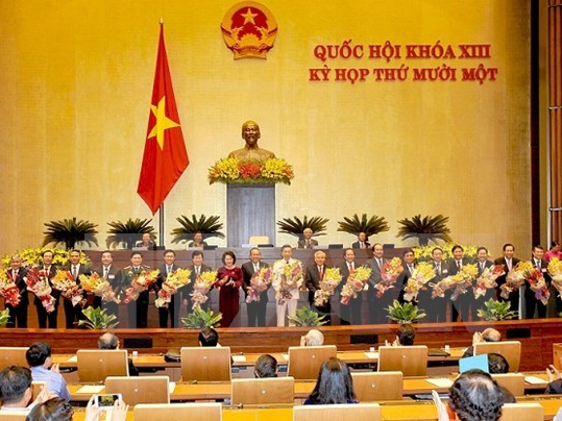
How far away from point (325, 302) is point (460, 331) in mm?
1985

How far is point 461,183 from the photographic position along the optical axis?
577 inches

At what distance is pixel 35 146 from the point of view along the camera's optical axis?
14382mm

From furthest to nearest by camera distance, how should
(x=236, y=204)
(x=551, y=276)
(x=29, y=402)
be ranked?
1. (x=236, y=204)
2. (x=551, y=276)
3. (x=29, y=402)

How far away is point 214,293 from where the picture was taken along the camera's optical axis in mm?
11153

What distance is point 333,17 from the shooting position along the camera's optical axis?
1465 centimetres

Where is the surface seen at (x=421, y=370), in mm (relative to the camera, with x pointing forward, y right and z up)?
(6491, 1131, -1286)

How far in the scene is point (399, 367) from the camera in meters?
6.43

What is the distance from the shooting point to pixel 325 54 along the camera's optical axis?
14.6 m

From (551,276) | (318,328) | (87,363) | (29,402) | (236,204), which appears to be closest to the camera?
(29,402)

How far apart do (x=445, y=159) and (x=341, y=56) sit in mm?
2663

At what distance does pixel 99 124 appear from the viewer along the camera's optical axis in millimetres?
14478

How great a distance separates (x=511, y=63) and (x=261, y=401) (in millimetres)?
11427

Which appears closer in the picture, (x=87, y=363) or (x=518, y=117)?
(x=87, y=363)

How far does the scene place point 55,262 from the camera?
11.1 meters

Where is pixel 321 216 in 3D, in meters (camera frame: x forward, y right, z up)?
(14.51, 0.73, -0.10)

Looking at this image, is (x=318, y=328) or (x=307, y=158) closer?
(x=318, y=328)

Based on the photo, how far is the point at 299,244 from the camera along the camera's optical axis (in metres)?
12.1

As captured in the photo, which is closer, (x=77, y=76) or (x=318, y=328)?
(x=318, y=328)

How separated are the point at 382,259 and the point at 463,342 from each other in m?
2.63

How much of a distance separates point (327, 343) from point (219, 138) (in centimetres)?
688

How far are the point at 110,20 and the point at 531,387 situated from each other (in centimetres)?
1094

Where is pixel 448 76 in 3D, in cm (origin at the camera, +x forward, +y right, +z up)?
(1471, 306, 244)
